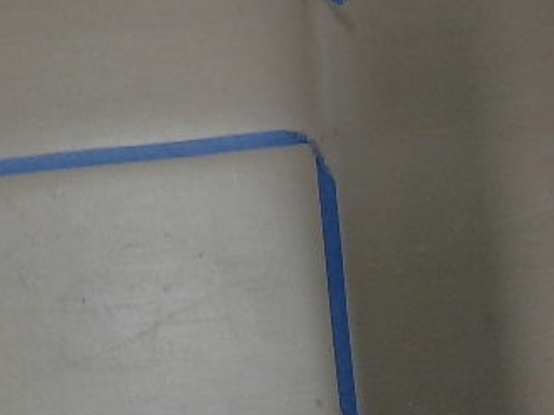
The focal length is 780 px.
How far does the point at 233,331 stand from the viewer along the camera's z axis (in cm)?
47.3

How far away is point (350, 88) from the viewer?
0.443m

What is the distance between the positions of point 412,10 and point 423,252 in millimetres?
139

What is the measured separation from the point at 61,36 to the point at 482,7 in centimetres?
23.8

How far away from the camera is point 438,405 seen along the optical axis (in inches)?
18.84

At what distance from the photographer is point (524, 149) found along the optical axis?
44.7 cm

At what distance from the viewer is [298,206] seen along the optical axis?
0.457m

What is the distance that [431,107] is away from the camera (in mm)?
444

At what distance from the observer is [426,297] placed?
18.34 inches

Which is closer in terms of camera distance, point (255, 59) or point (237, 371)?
point (255, 59)

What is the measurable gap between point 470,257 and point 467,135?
0.072 metres

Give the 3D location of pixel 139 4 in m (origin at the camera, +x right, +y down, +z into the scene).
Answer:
(-0.078, -0.115, 0.437)

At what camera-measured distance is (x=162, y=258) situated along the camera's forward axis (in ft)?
1.529

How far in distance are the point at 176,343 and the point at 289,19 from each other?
8.00 inches

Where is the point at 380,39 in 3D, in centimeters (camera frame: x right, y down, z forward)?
(5.9, -9.5, 43.7)

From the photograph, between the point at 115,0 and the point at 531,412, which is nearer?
the point at 115,0

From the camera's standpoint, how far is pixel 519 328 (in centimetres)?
46.8

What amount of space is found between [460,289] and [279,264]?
0.352 feet

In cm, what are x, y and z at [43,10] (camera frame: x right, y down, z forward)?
(-13.3, -11.2, 44.0)

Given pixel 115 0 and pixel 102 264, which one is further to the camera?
pixel 102 264

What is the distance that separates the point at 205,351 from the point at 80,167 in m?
0.133
